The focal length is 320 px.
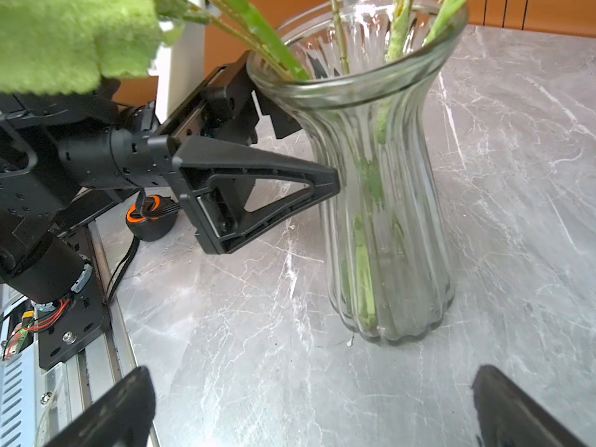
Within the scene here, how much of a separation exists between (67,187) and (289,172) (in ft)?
0.60

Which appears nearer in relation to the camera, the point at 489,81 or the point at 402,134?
the point at 402,134

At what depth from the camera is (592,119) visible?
0.35 metres

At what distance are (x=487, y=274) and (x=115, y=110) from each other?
12.38 inches

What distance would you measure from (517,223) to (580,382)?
13.0 cm

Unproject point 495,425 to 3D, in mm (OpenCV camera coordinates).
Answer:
(51, 48, 85)

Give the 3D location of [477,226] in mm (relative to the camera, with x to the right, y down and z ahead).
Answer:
(174, 2, 307)

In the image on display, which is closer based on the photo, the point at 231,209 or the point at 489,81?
the point at 231,209

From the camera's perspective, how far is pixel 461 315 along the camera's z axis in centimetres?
26.2

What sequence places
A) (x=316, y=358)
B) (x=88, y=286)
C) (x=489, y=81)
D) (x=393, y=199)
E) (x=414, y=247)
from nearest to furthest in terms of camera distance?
1. (x=393, y=199)
2. (x=414, y=247)
3. (x=316, y=358)
4. (x=88, y=286)
5. (x=489, y=81)

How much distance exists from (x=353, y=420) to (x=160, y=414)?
16.2 cm

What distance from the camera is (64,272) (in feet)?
1.27

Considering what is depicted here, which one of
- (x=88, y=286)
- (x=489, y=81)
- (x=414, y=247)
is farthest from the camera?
(x=489, y=81)

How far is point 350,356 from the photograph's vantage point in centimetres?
27.0

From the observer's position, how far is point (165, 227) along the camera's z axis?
431mm

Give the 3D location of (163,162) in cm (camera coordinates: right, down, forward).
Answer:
(-7.3, -3.2, 17.8)

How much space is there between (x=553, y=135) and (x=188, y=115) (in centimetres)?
38.9

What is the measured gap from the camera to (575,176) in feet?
1.01

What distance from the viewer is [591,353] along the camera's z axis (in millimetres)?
221

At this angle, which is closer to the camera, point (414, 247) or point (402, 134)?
point (402, 134)

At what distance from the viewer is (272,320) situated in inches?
12.27

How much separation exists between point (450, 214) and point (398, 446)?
0.20 meters

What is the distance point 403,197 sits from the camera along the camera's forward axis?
0.581 ft
